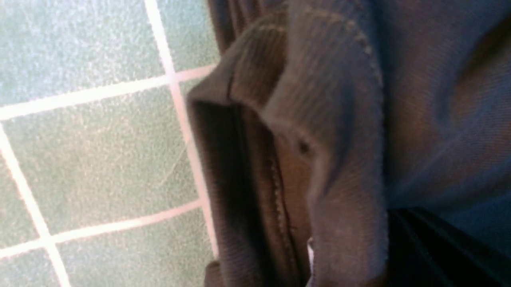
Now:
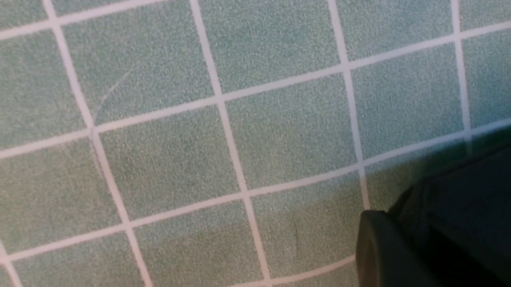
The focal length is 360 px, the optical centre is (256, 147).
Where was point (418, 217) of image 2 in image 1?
on the gripper
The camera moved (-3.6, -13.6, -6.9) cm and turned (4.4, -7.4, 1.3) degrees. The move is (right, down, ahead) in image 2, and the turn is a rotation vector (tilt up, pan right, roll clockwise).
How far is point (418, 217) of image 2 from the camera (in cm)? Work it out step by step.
Same point in image 1: it moves with the camera, so can't triangulate
Estimated depth ≈ 11.0 cm
